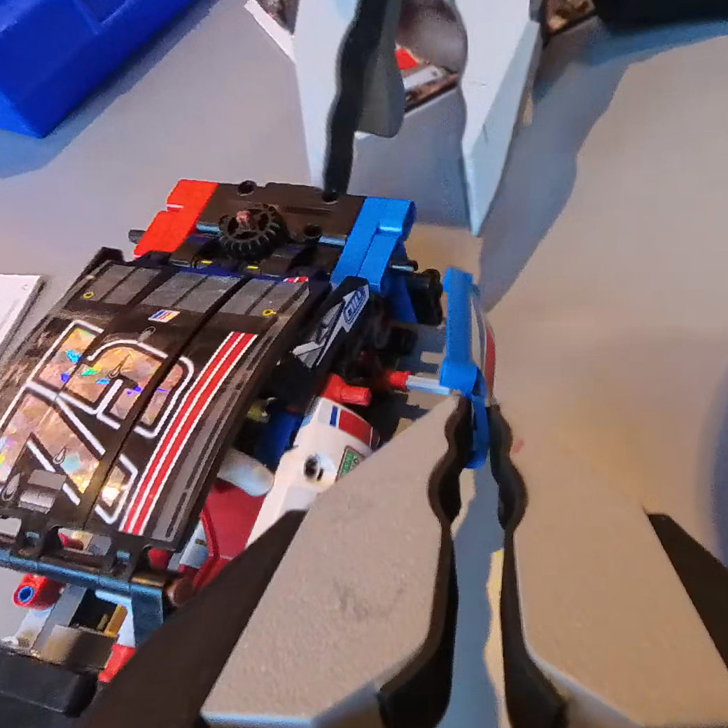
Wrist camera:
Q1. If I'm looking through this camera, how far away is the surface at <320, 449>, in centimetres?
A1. 15.3 cm.

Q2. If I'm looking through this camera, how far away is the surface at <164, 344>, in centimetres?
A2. 16.0 cm.

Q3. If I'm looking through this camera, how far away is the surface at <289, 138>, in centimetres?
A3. 32.1 cm.

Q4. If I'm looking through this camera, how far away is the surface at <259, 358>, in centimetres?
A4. 14.9 cm.

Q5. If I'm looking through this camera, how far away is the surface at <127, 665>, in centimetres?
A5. 7.2 cm.

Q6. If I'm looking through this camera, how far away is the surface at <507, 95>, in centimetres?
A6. 19.4 cm.

